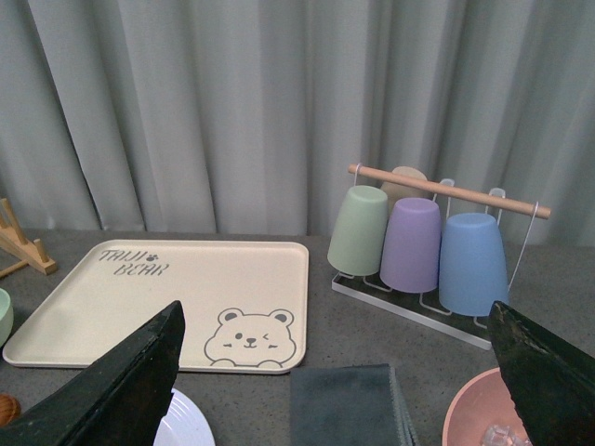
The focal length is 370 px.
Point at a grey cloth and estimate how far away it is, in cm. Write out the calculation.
Position in the image: (348, 403)
Endpoints: (290, 404), (405, 404)
Apparent span = 405 - 290 = 115 px
True span ≈ 12.1 cm
Distance = focal length × true span / apparent span = 370 × 12.1 / 115 = 38.9 cm
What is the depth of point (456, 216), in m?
0.438
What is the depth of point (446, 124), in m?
0.640
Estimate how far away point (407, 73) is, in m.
0.590
